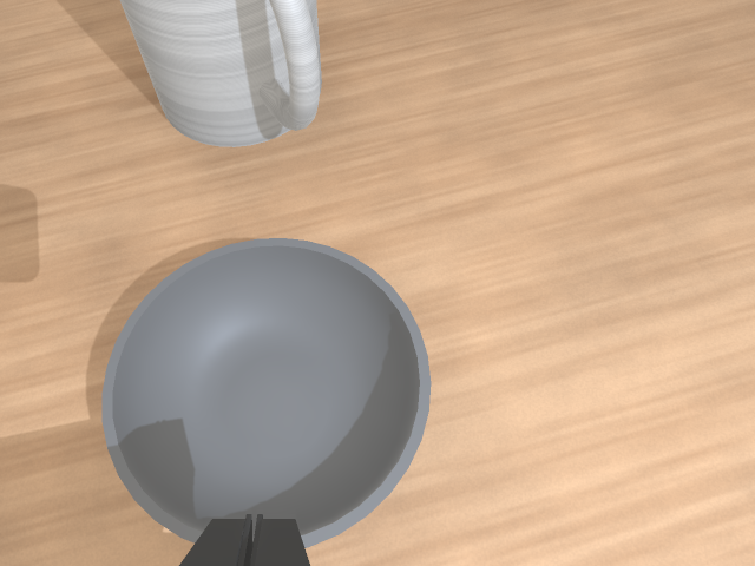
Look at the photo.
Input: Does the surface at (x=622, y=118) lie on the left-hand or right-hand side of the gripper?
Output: Right
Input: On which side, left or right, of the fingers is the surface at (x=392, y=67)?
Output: Right
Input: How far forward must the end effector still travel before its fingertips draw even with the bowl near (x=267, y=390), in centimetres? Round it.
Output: 9cm
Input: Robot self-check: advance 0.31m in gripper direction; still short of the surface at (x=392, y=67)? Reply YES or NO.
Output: NO
